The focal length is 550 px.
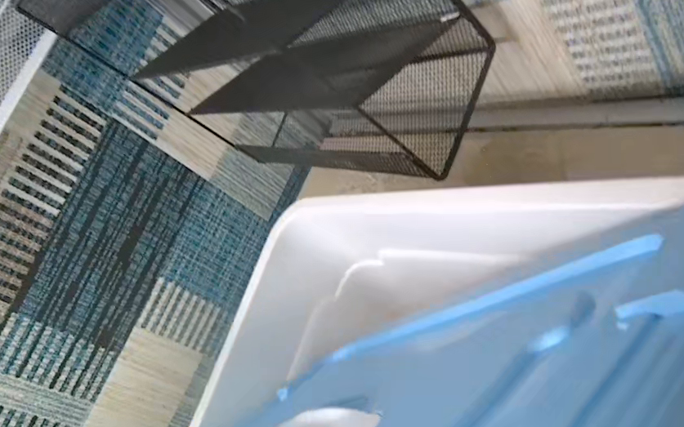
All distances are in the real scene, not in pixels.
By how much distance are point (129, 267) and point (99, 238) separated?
0.051 m

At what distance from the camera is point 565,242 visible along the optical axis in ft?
0.841

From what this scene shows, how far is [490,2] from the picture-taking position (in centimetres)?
48.6

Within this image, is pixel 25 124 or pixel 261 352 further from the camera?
pixel 25 124

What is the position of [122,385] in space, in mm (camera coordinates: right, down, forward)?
(-299, 223, 741)

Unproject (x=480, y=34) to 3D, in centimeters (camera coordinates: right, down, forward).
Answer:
(11.7, -13.8, 48.6)

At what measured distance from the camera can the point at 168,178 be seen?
76.3 cm

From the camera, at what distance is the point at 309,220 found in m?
0.421

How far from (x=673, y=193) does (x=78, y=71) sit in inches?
26.43

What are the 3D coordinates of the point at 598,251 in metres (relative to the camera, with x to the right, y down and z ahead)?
(0.101, 0.015, 0.214)

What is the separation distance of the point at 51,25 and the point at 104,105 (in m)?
0.150

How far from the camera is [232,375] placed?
40.5cm

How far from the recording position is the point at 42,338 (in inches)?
26.93

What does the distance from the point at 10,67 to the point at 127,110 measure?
0.138 m

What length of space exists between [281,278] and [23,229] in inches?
16.24

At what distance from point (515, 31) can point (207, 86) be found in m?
0.439

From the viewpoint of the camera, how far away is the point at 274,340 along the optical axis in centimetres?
42.2

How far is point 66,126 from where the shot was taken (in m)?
0.689

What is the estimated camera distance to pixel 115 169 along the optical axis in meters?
0.723
